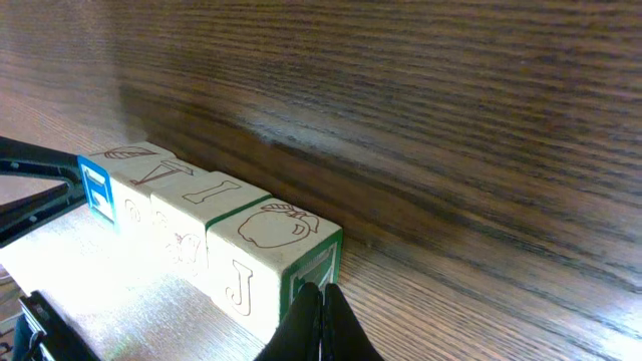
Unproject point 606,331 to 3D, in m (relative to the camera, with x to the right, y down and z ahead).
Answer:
(0.064, 0.034, 0.072)

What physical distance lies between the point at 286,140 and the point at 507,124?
6.5cm

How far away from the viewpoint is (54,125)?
234mm

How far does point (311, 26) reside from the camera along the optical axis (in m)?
0.093

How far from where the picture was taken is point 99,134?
195 millimetres

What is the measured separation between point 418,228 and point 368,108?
3.6cm

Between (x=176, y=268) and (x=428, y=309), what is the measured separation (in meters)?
0.085

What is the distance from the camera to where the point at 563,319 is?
7.7 centimetres

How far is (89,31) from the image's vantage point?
16.6 cm

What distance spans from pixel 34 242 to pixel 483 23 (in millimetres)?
502

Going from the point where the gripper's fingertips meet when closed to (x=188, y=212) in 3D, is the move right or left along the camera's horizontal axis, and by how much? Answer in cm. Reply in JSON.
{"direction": "left", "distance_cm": 4.0}

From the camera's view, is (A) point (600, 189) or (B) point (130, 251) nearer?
(A) point (600, 189)

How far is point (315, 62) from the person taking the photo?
0.313ft

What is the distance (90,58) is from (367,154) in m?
0.169

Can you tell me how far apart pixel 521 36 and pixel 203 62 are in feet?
0.341

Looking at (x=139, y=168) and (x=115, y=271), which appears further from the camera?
(x=115, y=271)

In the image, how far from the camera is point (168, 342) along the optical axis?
9.03 inches

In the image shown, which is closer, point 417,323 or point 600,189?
point 600,189

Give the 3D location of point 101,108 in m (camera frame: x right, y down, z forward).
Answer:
(-0.123, -0.040, 0.183)

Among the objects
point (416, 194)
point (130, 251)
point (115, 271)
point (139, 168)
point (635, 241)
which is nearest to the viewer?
point (635, 241)

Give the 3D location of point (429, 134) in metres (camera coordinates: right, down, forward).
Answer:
(0.028, -0.011, 0.082)

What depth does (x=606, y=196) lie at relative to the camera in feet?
0.214

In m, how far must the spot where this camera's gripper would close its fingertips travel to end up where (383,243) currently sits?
0.026

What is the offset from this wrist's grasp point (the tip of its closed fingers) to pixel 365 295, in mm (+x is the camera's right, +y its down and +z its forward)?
(16, 4, 15)

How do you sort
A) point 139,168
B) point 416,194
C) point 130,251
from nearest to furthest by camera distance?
point 416,194, point 139,168, point 130,251

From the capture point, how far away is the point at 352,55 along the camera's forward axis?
3.47 inches

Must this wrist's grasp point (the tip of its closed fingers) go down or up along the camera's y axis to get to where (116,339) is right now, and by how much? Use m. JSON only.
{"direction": "down", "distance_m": 0.116}
